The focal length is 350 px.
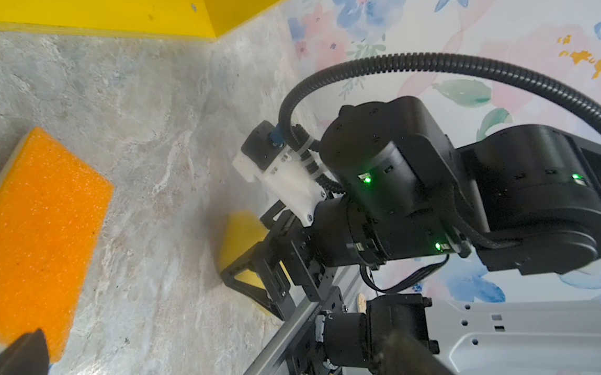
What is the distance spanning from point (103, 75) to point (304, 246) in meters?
0.225

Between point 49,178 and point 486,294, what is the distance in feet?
2.542

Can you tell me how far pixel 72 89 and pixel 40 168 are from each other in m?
0.083

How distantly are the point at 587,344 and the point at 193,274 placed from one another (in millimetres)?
381

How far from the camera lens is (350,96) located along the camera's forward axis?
2.566ft

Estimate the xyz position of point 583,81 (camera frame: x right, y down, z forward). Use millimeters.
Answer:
(421, -161, 653)

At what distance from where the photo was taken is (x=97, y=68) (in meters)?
0.264

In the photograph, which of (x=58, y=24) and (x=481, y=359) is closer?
(x=58, y=24)

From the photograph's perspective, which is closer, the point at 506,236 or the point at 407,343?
the point at 407,343

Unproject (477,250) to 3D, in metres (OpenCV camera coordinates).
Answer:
(0.111, 0.037, 0.272)

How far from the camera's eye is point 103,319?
0.238 meters

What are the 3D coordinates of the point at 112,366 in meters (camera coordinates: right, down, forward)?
(-0.135, 0.121, 0.240)

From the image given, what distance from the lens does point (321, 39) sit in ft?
2.572

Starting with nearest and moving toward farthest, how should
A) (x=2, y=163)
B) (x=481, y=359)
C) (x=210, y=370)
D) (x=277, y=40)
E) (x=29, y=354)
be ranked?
(x=29, y=354), (x=2, y=163), (x=210, y=370), (x=481, y=359), (x=277, y=40)

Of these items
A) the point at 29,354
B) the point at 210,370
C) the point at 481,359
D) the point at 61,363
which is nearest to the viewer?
the point at 29,354

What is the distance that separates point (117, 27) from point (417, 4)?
603 millimetres

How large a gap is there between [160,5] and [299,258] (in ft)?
0.920

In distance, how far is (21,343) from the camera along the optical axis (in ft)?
0.245

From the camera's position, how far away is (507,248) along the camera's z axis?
0.263 metres

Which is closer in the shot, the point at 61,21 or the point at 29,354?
the point at 29,354

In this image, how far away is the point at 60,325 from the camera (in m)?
0.179

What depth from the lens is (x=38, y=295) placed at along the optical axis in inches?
6.72

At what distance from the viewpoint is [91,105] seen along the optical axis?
0.254 meters
